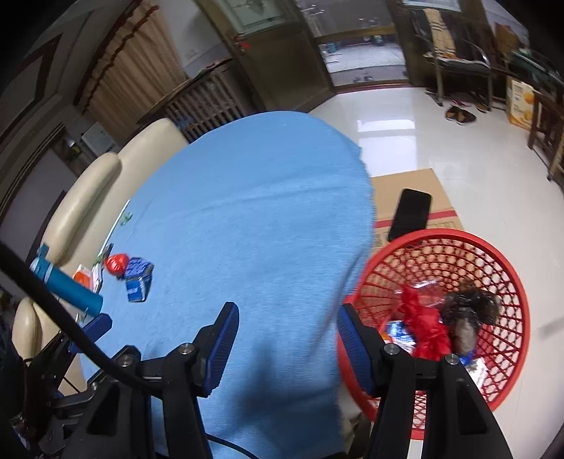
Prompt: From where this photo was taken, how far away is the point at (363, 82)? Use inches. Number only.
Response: 74.4

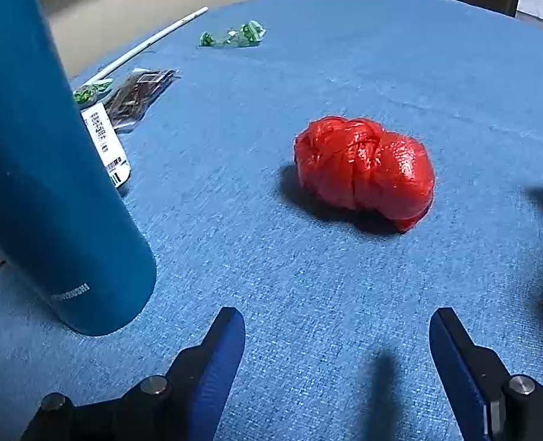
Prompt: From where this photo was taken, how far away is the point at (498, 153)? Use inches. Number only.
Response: 8.4

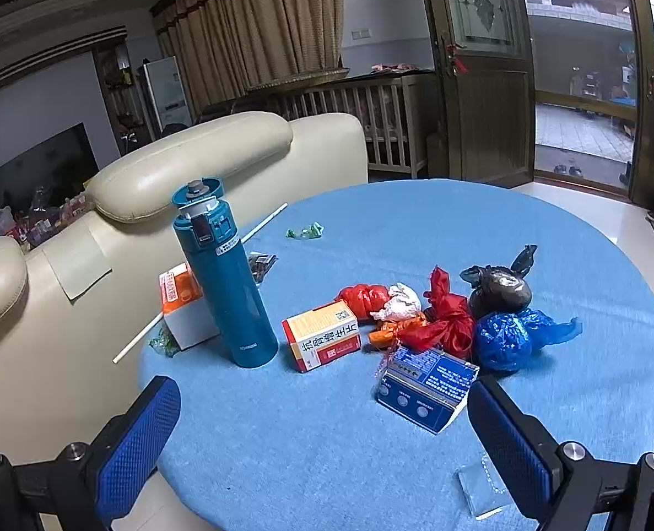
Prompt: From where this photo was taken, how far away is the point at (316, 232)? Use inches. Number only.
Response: 26.5

